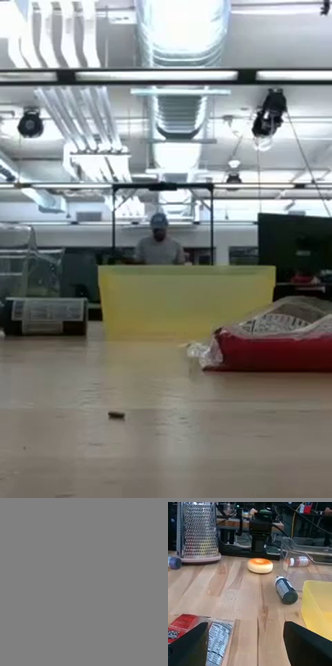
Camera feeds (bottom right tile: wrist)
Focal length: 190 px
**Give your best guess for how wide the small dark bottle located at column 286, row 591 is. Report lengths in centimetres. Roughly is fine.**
Approx. 4 cm

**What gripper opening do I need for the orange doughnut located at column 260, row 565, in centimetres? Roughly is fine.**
Approx. 8 cm

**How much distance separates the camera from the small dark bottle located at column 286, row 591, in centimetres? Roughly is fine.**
Approx. 42 cm

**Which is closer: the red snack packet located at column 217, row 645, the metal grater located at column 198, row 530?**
The red snack packet

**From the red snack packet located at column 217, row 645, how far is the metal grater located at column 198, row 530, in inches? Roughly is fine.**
Approx. 17 in

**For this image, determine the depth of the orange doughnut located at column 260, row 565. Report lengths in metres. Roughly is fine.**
Approx. 0.57 m

